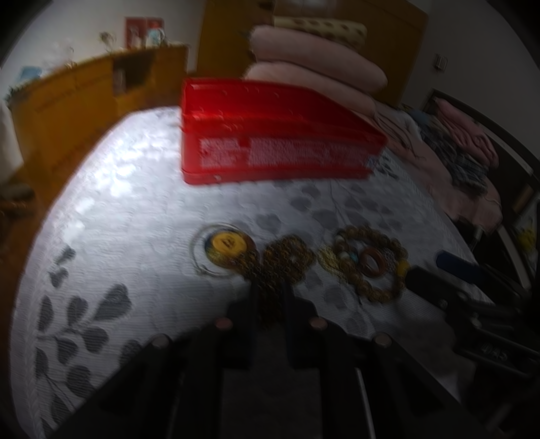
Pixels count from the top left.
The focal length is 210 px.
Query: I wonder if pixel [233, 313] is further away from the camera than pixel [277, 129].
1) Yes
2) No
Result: 2
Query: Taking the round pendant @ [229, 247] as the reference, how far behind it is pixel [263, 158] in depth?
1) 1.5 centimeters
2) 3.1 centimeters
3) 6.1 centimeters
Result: 3
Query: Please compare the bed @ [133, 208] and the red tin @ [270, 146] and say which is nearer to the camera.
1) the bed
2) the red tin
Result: 1
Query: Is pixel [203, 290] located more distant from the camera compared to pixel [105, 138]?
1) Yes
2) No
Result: 2
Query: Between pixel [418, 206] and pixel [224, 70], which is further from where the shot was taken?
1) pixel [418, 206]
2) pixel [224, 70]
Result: 2
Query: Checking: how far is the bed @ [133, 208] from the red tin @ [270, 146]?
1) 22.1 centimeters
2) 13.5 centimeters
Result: 2
